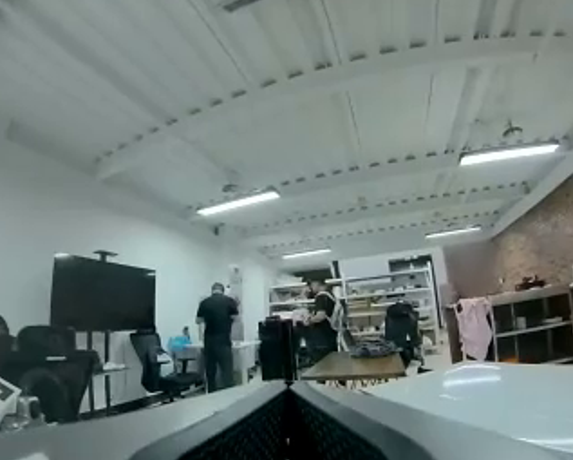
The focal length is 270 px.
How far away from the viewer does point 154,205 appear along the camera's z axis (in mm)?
3751

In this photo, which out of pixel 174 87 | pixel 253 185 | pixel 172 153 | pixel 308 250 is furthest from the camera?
pixel 308 250

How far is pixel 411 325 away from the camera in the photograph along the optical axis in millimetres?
3275

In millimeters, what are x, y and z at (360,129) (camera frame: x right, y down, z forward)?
(792, -1095, 2851)

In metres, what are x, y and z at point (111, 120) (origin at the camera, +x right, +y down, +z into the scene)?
(-1.725, -1.110, 2.400)

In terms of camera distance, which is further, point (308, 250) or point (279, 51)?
point (308, 250)

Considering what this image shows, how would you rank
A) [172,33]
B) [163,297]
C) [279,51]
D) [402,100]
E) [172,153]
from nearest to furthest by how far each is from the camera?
[172,33] → [279,51] → [402,100] → [172,153] → [163,297]

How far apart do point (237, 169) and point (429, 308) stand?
3530 mm

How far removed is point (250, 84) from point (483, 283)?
4.30 metres

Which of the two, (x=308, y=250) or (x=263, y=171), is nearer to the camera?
(x=263, y=171)

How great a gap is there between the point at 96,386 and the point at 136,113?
2.75 meters

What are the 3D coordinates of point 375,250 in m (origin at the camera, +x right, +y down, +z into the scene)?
(1.447, 0.327, 4.335)

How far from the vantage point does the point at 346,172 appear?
3679 mm

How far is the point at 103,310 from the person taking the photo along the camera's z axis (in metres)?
2.41

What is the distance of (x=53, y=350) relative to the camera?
1.02 meters

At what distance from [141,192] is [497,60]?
13.642 ft

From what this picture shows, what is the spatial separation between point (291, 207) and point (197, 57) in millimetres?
2758

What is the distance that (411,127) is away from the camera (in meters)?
2.79

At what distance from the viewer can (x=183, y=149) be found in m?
2.94

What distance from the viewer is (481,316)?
176.3 centimetres

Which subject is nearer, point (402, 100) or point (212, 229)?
point (402, 100)

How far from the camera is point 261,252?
4864 mm

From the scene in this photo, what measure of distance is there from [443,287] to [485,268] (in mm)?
773
